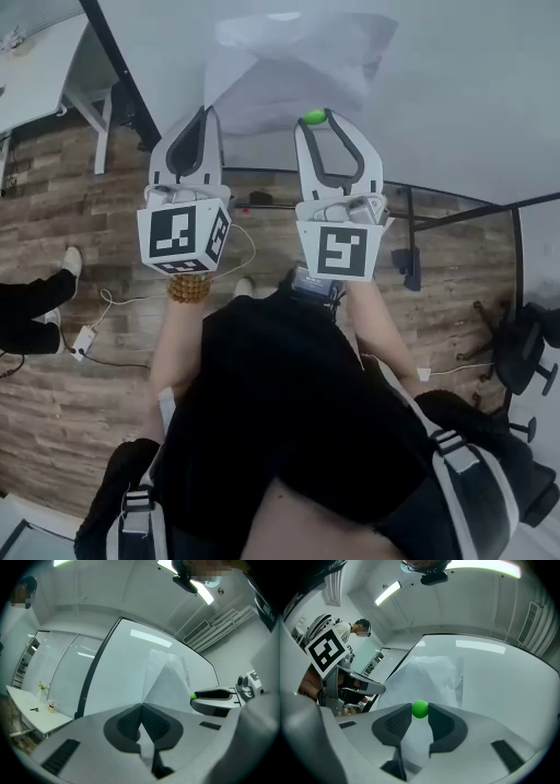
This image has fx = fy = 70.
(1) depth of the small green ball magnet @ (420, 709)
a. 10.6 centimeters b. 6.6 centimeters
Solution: a
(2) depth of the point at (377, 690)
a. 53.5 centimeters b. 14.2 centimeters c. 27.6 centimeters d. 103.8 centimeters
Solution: b
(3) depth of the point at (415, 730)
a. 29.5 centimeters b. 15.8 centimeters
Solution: b
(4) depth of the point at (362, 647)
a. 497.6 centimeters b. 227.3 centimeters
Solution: b
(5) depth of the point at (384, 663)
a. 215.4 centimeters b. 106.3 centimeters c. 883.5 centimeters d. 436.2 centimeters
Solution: a
